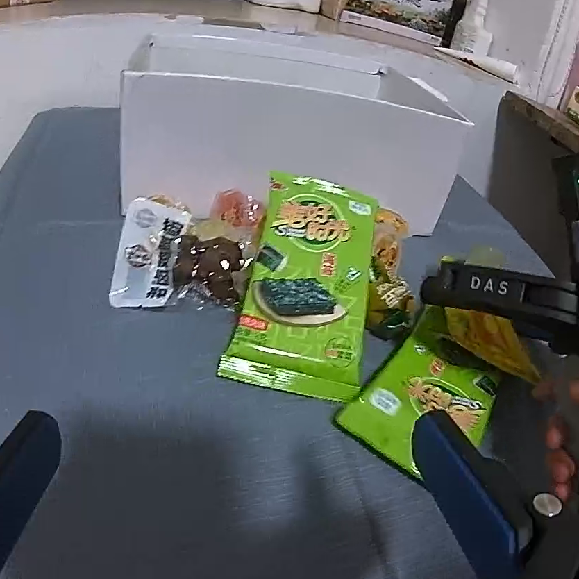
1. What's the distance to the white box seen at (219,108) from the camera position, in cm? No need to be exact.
roughly 28cm
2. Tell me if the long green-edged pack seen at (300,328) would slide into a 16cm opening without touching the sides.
yes
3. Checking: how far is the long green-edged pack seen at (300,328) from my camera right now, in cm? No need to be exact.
roughly 24cm
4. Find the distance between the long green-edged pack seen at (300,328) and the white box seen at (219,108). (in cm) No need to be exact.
roughly 16cm
